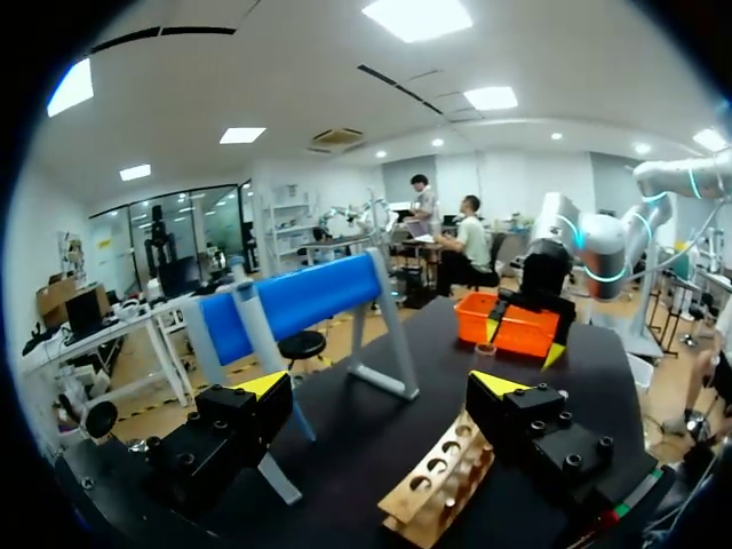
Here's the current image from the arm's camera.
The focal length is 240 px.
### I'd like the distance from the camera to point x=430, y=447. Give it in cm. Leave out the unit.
30.5

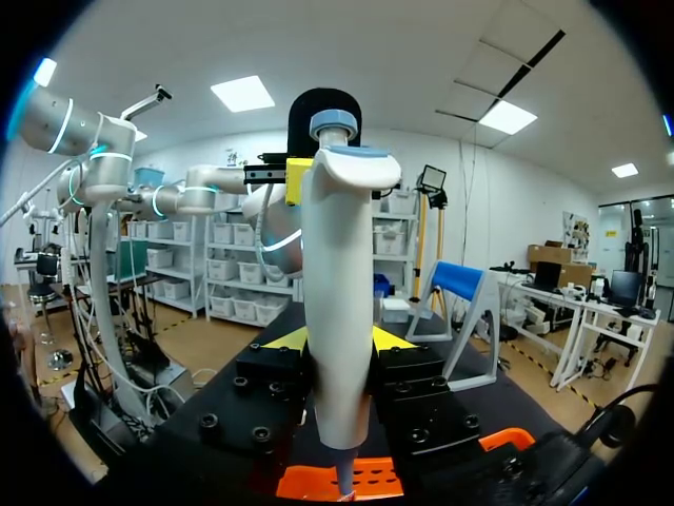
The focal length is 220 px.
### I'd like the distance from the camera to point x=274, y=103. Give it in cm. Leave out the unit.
211.2

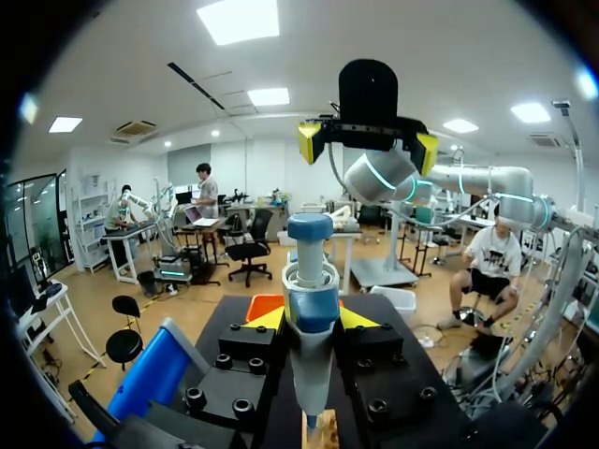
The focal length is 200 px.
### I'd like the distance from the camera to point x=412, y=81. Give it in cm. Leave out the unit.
177.3

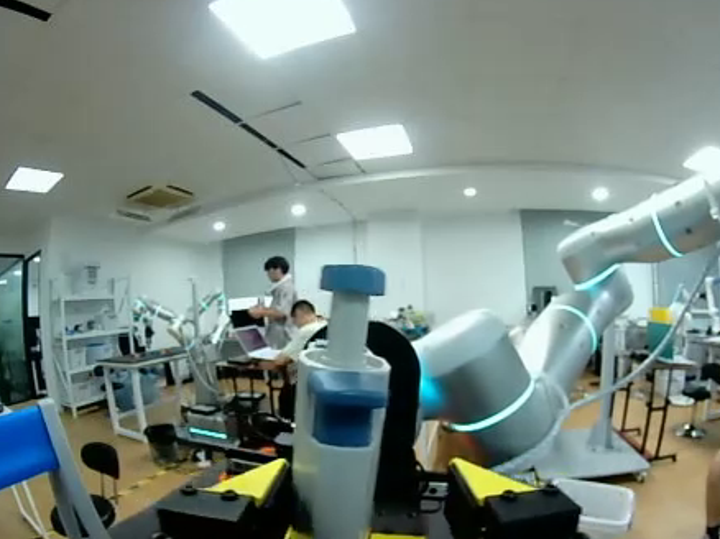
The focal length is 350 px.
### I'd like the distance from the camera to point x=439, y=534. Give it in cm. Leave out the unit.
40.1

